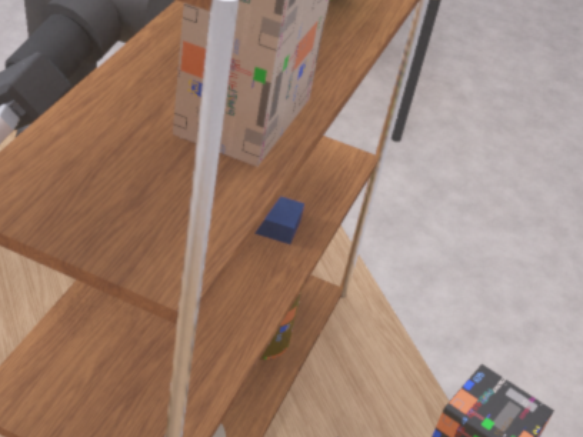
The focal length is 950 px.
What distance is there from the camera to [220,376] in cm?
75.1

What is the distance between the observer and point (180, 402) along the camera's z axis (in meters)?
0.57

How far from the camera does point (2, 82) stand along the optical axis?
2.608 ft

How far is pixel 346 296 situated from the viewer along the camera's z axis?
1136mm

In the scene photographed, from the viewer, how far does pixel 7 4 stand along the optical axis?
276.2cm

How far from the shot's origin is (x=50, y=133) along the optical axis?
24.61 inches

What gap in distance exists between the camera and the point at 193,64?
1.973 ft

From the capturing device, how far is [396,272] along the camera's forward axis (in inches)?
85.27

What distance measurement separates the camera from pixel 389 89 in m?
2.73

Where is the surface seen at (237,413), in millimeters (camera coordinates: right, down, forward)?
(-55, 200, 973)
